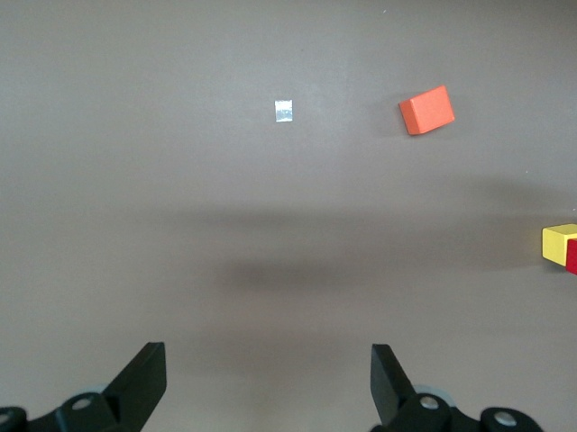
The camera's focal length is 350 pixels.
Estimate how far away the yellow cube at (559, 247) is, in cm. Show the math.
True size ≈ 5.8 cm
Edge pixels: (559, 226), (559, 264)
Size in the image = 264 - 226 = 38 px
Distance = focal length × true size / size in the image = 350 × 5.8 / 38 = 53.4 cm
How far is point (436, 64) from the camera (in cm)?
49.7
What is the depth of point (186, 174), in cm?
52.4
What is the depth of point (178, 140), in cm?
51.5
